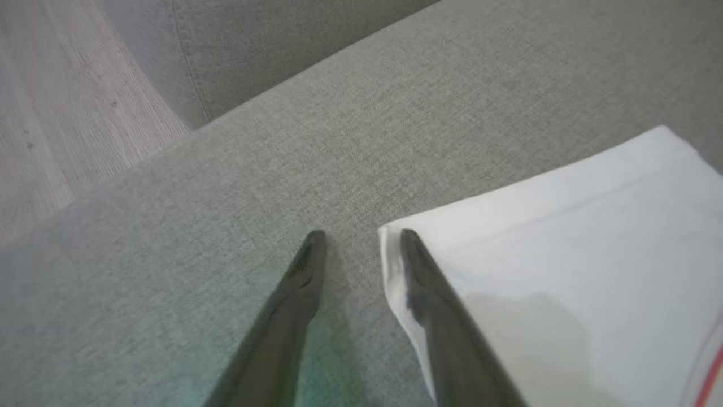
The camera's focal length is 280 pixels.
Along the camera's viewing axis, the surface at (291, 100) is five inches out.
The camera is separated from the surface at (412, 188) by four inches.
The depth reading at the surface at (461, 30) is six inches.
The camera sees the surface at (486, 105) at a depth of five inches.
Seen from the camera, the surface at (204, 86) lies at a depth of eight inches.
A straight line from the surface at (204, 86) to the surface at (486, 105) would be eight inches long.
